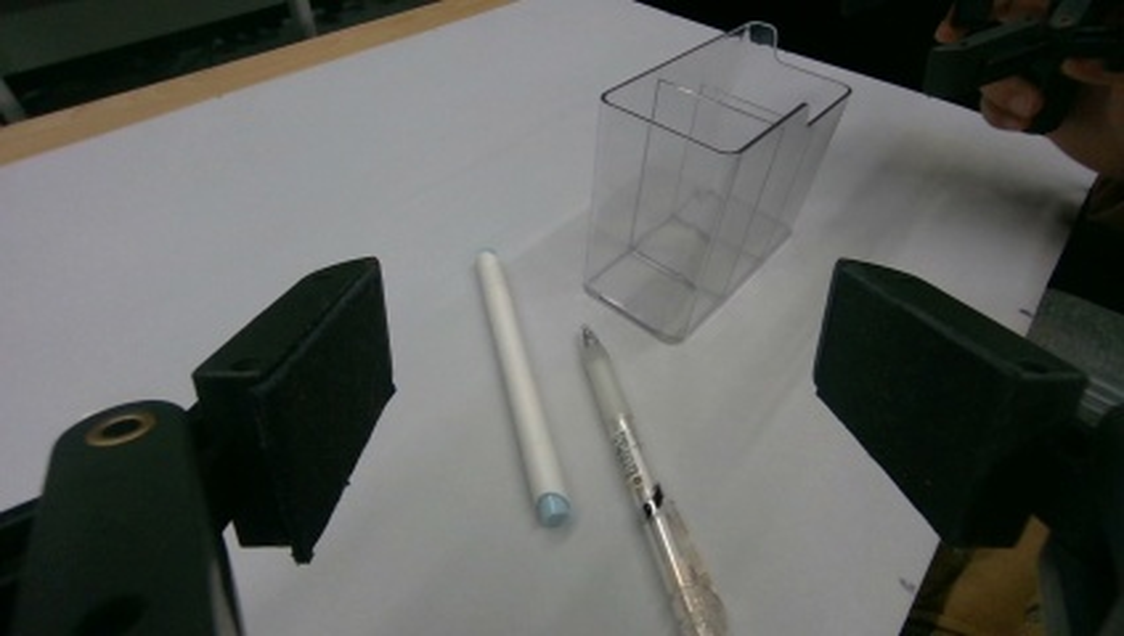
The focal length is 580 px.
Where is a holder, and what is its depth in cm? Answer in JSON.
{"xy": [709, 178], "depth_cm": 21.0}
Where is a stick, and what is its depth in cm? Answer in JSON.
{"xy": [523, 390], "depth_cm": 23.7}
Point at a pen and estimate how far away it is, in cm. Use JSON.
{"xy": [650, 483], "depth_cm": 21.3}
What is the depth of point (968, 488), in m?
0.08
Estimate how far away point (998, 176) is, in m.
0.39
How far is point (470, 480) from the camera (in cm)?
22.0
